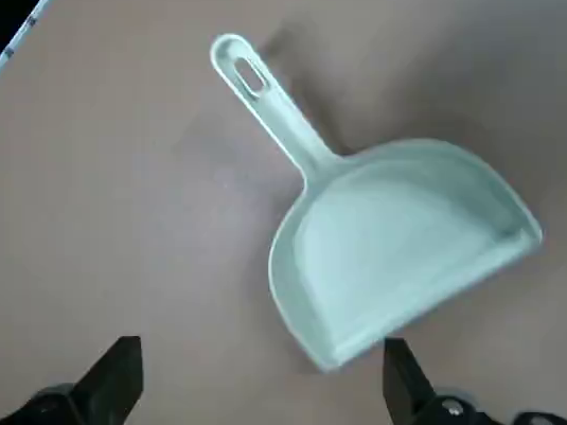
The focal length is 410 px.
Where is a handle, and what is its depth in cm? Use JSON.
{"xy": [262, 95], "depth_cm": 33.3}
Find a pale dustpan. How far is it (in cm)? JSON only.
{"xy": [396, 225], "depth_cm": 38.5}
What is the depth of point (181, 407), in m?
0.442
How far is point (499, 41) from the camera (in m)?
0.350
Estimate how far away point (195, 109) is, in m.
0.390
